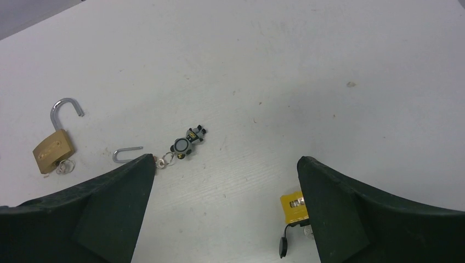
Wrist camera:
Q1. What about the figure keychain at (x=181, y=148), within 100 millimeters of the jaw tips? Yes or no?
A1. No

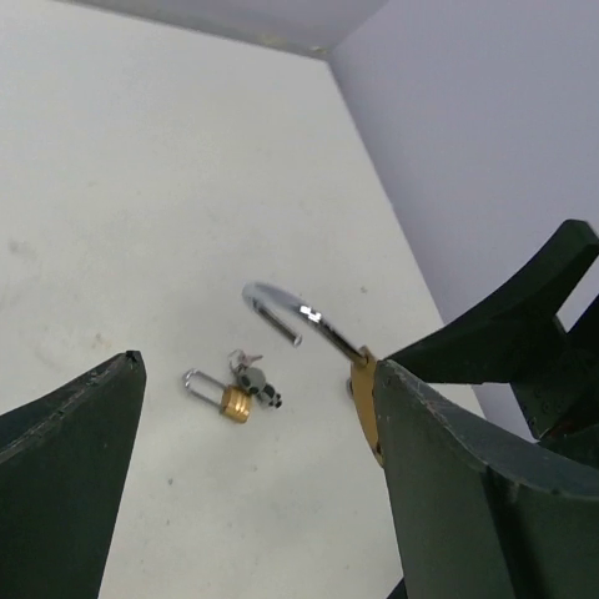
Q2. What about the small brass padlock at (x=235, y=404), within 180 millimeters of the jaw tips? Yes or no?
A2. No

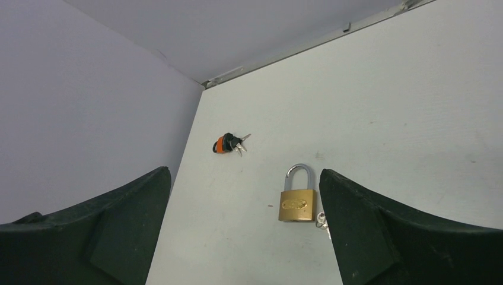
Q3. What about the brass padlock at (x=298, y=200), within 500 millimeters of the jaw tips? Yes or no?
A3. Yes

